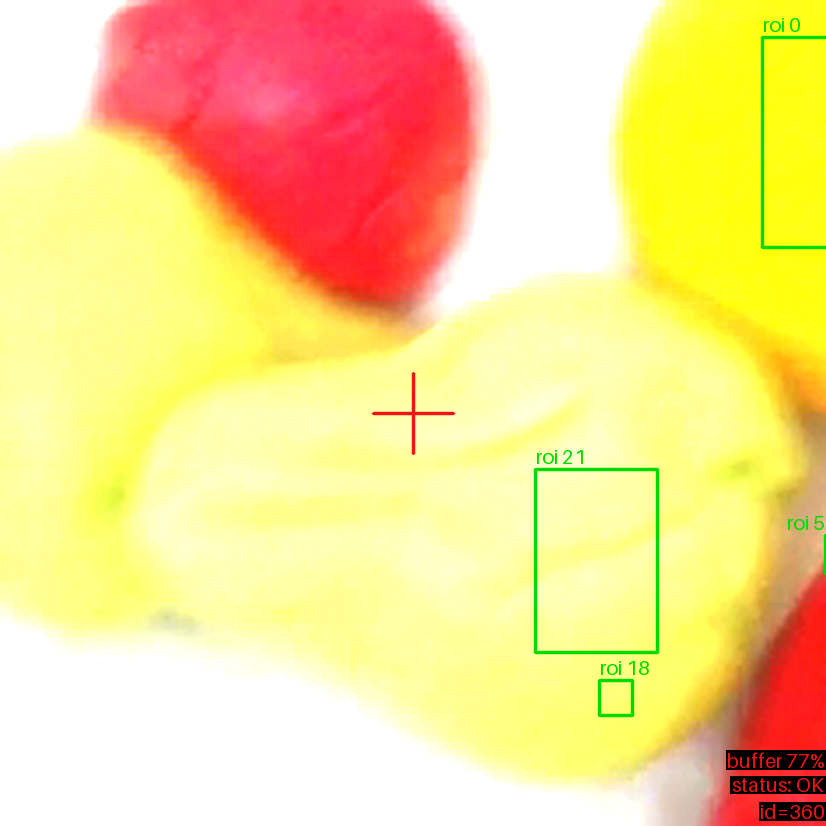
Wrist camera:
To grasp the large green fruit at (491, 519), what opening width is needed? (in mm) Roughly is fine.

70 millimeters

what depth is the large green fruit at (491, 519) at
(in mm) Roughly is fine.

167 millimeters

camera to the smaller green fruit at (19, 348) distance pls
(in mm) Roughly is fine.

179 millimeters

